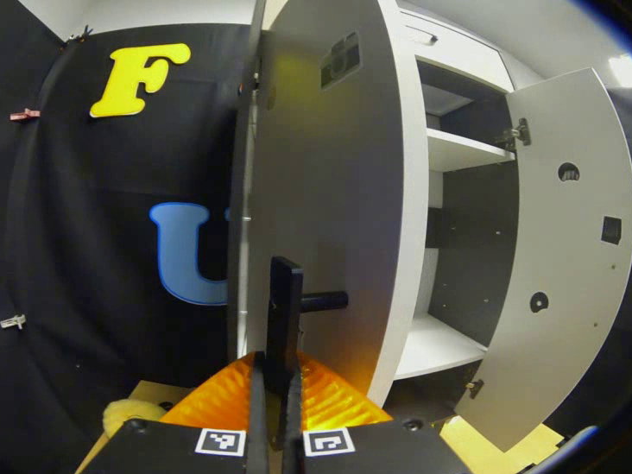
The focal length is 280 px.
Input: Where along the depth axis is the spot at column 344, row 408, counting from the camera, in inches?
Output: approximately 3.2 inches
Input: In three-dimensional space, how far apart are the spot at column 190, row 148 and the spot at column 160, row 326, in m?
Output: approximately 0.579 meters
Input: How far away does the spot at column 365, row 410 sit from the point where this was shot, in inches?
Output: approximately 3.2 inches
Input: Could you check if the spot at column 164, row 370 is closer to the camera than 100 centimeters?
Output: yes
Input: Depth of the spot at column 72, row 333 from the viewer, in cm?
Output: approximately 57.2 centimeters
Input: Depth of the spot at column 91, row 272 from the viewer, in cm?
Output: approximately 58.9 centimeters
